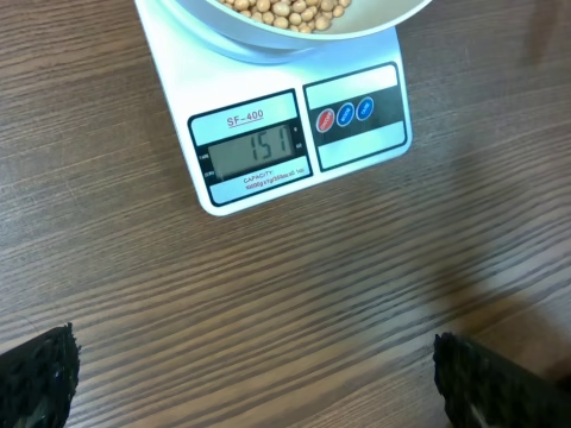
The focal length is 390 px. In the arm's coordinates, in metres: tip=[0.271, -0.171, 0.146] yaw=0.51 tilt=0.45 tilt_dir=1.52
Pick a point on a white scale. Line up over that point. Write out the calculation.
White scale: pixel (287, 124)
Going straight down, the gripper lands at: (203, 248)
Error right in the image ≈ 0.049 m
Error up in the image ≈ 0.078 m
Image right, in the arm's axes = (cos(yaw), sin(yaw)) = (cos(0.51), sin(0.51)) = (0.873, 0.488)
Image up, in the arm's axes = (-sin(yaw), cos(yaw)) = (-0.488, 0.873)
Move = error right · image right + error up · image up = 0.049 · (0.873, 0.488) + 0.078 · (-0.488, 0.873) = (0.005, 0.092) m
Goal = tip + move = (0.271, -0.171) + (0.005, 0.092) = (0.276, -0.079) m
Distance to move = √(0.005² + 0.092²) = 0.092 m
Lined up before the move (within 0.02 m)? 0.092 ≥ 0.02, so no
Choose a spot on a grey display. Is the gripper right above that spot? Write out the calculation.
Grey display: pixel (253, 150)
Going straight down, the gripper lands at: (203, 248)
Error right in the image ≈ 0.029 m
Error up in the image ≈ 0.062 m
Image right, in the arm's axes = (cos(yaw), sin(yaw)) = (cos(0.51), sin(0.51)) = (0.873, 0.488)
Image up, in the arm's axes = (-sin(yaw), cos(yaw)) = (-0.488, 0.873)
Move = error right · image right + error up · image up = 0.029 · (0.873, 0.488) + 0.062 · (-0.488, 0.873) = (-0.005, 0.068) m
Goal = tip + move = (0.271, -0.171) + (-0.005, 0.068) = (0.266, -0.103) m
Distance to move = √((-0.005)² + 0.068²) = 0.068 m
Lined up (within 0.02 m)? 0.068 ≥ 0.02, so no
